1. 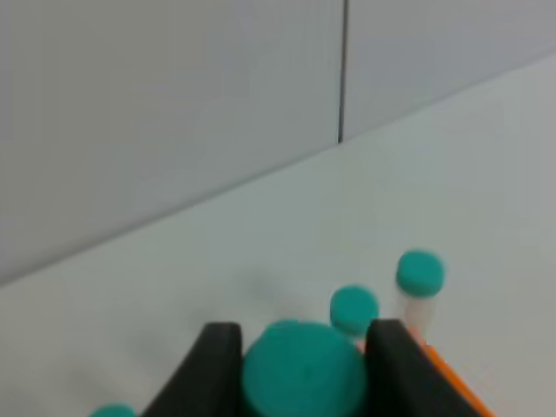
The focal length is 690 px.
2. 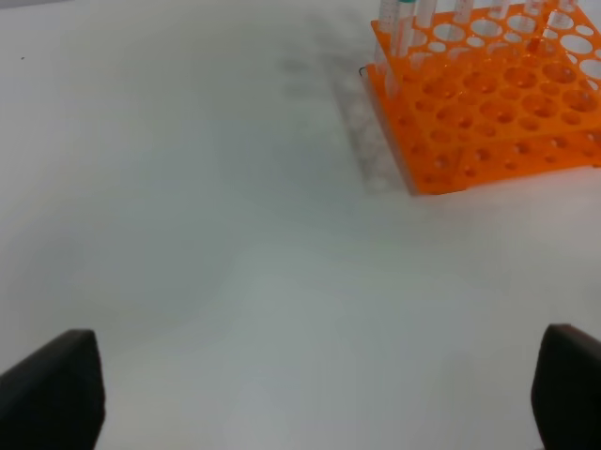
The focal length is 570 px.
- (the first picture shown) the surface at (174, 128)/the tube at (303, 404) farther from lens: The surface at (174, 128).
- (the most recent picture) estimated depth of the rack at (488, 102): 44.3 cm.
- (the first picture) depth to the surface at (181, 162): 48.7 cm.
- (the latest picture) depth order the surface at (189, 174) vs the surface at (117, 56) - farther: The surface at (117, 56).
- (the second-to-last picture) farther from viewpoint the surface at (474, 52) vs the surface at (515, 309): The surface at (474, 52).
